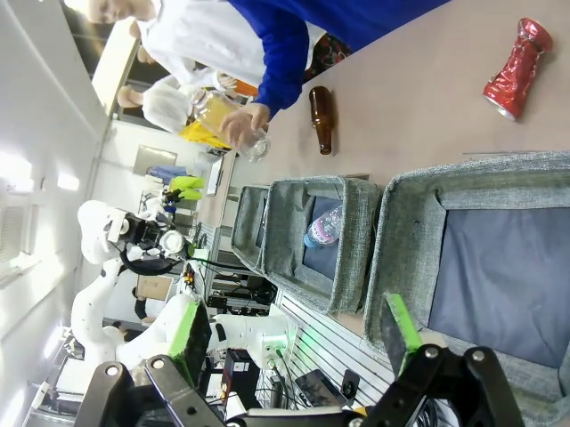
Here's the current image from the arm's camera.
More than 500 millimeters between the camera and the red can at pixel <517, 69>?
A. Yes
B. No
B. No
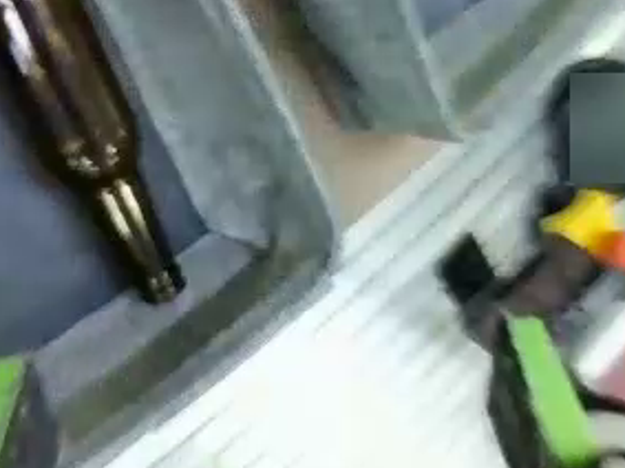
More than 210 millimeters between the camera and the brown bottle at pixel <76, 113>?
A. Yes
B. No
A. Yes
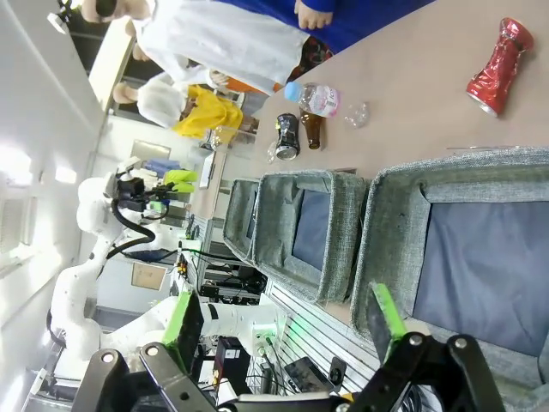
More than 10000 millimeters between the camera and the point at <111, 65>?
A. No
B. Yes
A. No
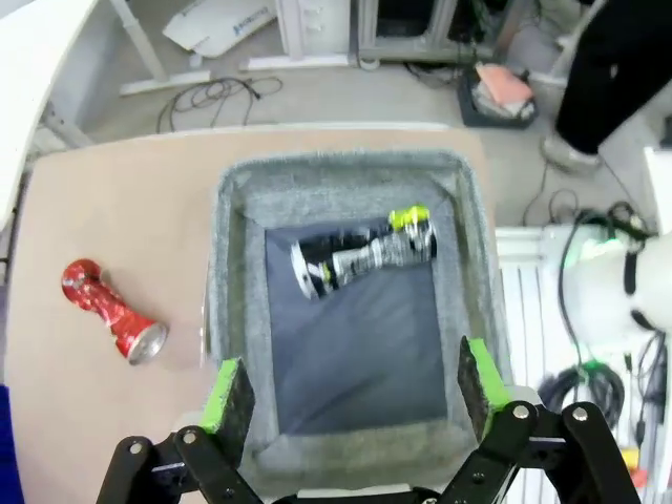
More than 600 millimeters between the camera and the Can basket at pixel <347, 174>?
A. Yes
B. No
B. No
